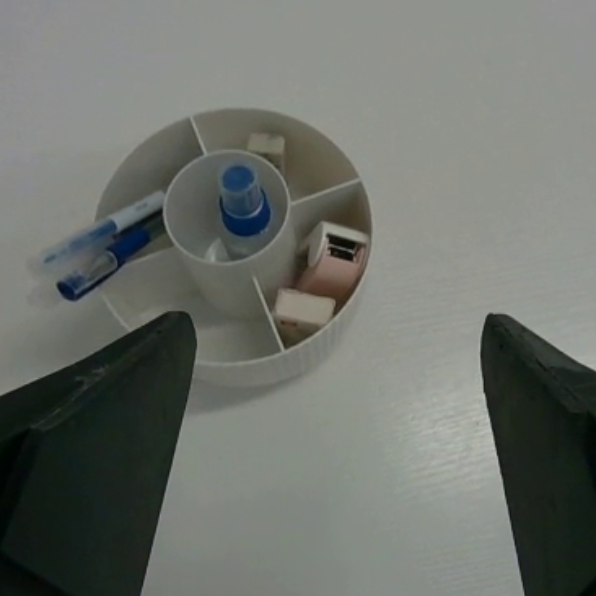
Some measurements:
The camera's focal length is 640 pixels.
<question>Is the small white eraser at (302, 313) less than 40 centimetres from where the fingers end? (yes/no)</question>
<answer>yes</answer>
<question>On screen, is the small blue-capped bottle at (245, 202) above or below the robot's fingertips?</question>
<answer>above</answer>
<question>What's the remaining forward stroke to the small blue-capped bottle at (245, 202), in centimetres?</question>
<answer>11.1 centimetres</answer>
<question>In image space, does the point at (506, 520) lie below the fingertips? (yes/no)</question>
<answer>yes</answer>
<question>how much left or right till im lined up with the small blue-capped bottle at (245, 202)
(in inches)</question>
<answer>left: 1.7 inches</answer>
